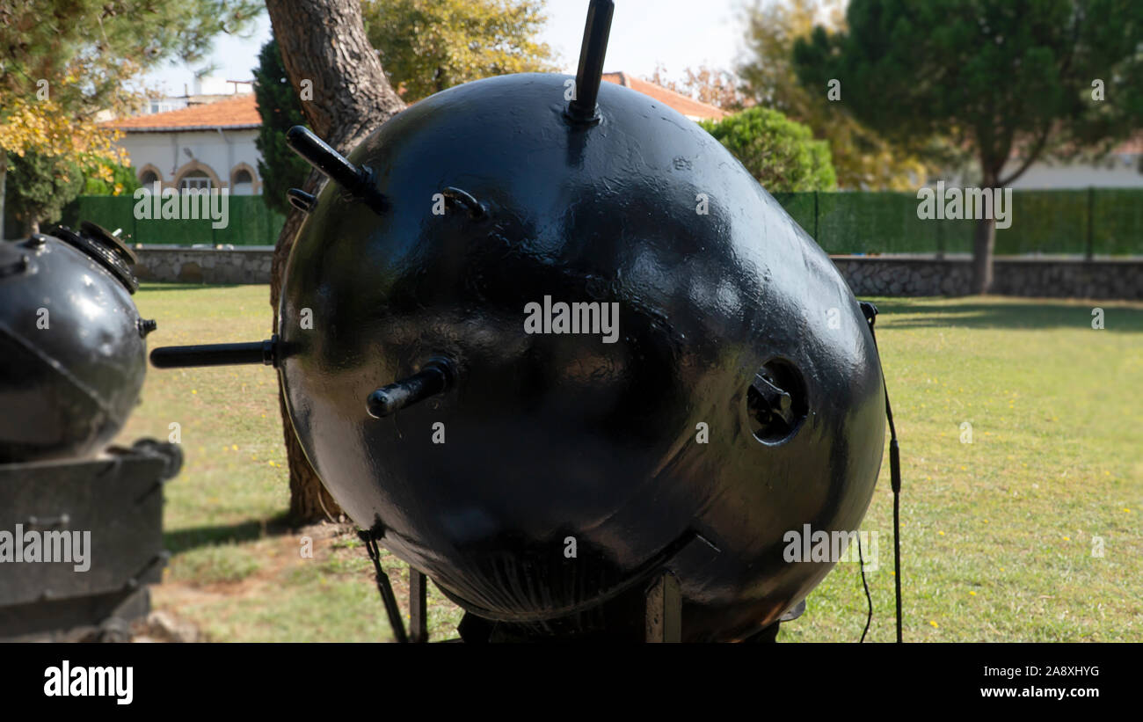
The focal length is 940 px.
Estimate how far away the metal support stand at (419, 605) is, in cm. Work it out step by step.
Edges: (417, 570), (418, 643)
Real size: about 22.8 cm
Apparent size = sqrt((418 - 417)^2 + (643 - 570)^2) = 73 px
Distance = focal length * real size / apparent size = 940 * 22.8 / 73 = 293.6 cm
